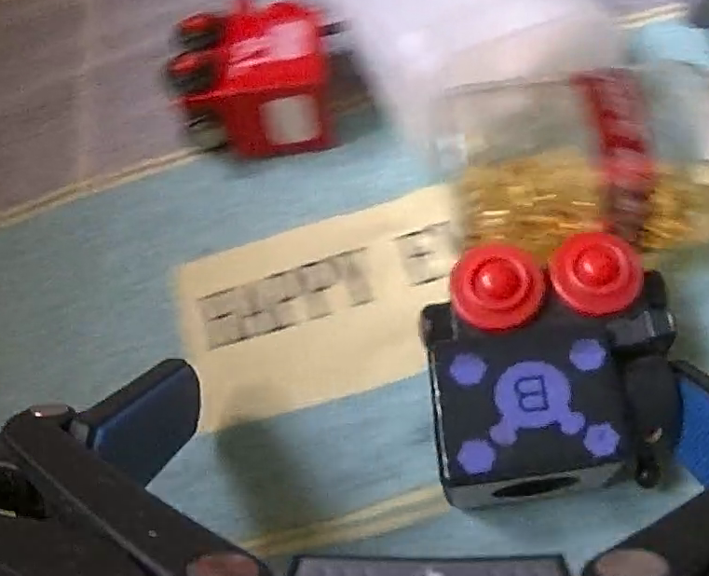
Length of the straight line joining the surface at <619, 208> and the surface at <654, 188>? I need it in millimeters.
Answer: 9 millimeters.
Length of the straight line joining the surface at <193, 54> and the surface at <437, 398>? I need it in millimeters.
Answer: 132 millimeters.
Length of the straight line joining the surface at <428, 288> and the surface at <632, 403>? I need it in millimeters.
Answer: 71 millimeters.
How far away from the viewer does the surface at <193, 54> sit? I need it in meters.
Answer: 0.198 meters.
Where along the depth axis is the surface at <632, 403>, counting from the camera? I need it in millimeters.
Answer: 117 millimeters.
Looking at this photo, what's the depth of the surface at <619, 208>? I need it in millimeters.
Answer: 133 millimeters.
